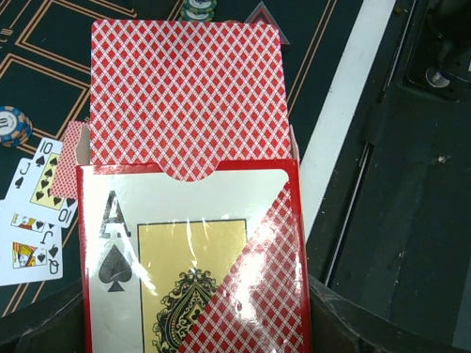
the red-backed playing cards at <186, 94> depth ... 12 cm
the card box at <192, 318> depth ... 10 cm
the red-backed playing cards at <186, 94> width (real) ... 6 cm
